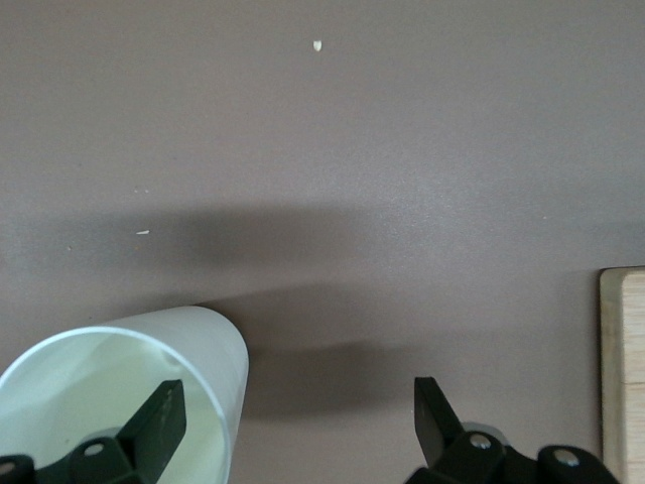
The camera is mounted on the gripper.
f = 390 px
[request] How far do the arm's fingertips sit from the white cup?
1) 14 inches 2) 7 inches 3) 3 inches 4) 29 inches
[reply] 3
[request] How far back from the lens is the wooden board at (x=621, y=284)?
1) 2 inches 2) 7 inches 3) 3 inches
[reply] 2
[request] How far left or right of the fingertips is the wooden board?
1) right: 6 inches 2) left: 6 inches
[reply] 1
